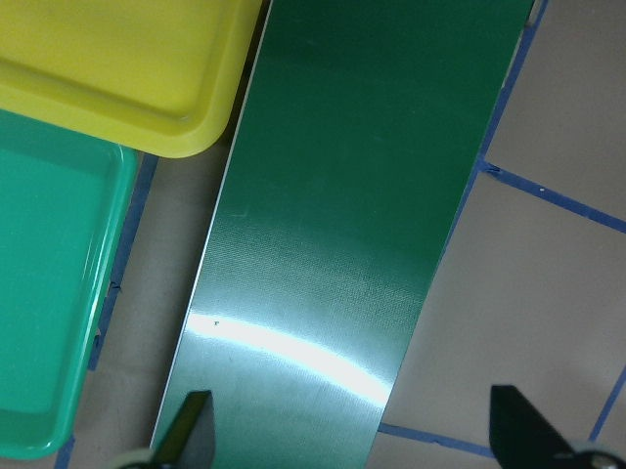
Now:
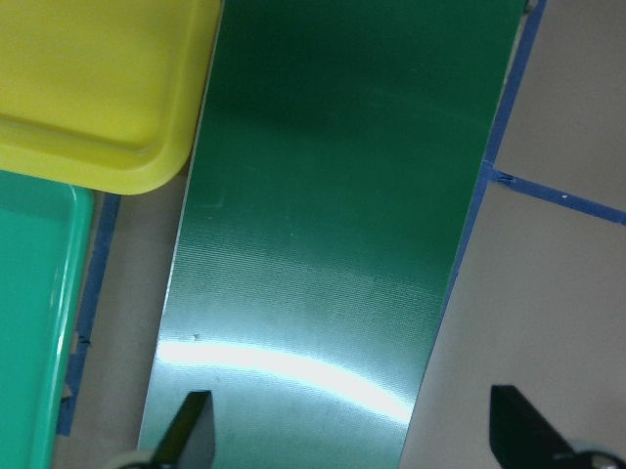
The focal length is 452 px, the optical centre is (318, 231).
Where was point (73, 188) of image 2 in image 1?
[121, 147]
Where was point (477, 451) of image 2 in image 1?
[449, 406]
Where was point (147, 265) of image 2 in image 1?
[176, 222]
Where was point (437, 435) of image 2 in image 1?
[416, 389]
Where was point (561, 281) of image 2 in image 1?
[533, 263]
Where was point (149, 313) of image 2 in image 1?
[175, 265]
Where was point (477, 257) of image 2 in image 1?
[463, 237]
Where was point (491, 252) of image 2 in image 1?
[475, 233]
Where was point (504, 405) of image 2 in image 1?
on the gripper
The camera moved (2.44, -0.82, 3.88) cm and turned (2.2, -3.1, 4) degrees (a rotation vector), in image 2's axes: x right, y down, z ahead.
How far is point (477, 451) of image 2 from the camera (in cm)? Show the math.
Same point in image 1: (449, 406)
Lens distortion: small
Without the rotation = (449, 406) rotated by (-2.2, 3.1, -4) degrees = (491, 419)
Disparity in y = 419 - 451 = -32 px
Pixels from centre = 419 - 231 = 188 px
Depth = (focal length * move down - pixels from centre * move ahead) / disparity = (452 * (-0.82) - 188 * 3.88) / (-32) = (-370.64 - 729.44) / (-32) = -1100.08 / (-32) = 34.4 cm
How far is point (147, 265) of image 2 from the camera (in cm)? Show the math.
Same point in image 1: (176, 222)
Lens distortion: small
Without the rotation = (176, 222) rotated by (-2.2, 3.1, -4) degrees = (203, 248)
Disparity in x = 203 - 147 = 56 px
Pixels from centre = 203 - 318 = -115 px
Depth = (focal length * move right - pixels from centre * move ahead) / disparity = (452 * 2.44 - (-115) * 3.88) / 56 = (1102.88 - (-446.2)) / 56 = 1549.08 / 56 = 27.7 cm
